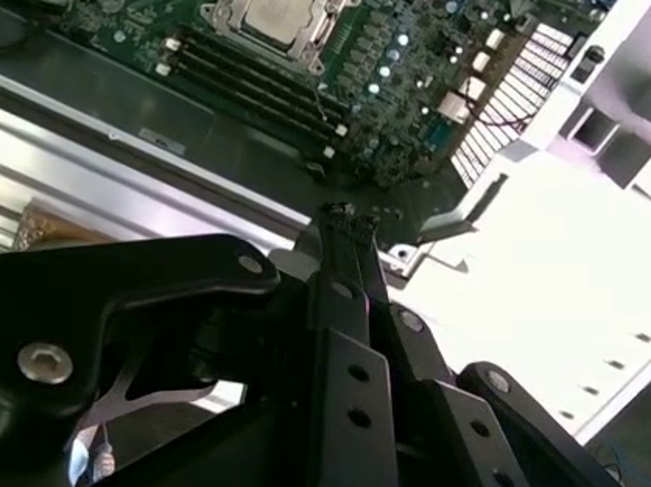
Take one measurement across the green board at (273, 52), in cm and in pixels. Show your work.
Physical size ≈ 29.3 cm
Opposite edges: (103, 52), (492, 52)
Apparent size = 492 − 103 = 389 px
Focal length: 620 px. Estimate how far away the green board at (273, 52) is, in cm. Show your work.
Depth = focal length × physical size / apparent size = 620 × 29.3 / 389 = 46.7 cm
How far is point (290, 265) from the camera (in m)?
0.14
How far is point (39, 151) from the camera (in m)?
0.54
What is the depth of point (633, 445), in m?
1.82
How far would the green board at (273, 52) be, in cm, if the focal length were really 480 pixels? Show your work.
Depth = focal length × physical size / apparent size = 480 × 29.3 / 389 = 36.2 cm
